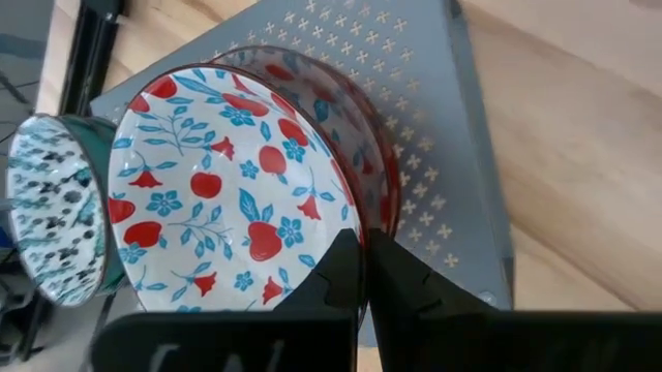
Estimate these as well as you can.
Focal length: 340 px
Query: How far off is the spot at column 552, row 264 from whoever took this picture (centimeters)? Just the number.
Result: 28.6
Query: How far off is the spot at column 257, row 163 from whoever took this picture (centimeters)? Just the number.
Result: 14.6
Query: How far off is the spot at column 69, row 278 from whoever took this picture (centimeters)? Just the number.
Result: 22.1
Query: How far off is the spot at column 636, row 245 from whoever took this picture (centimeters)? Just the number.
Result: 25.9
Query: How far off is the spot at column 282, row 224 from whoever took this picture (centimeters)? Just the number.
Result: 14.6
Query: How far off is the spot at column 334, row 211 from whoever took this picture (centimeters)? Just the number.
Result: 12.9
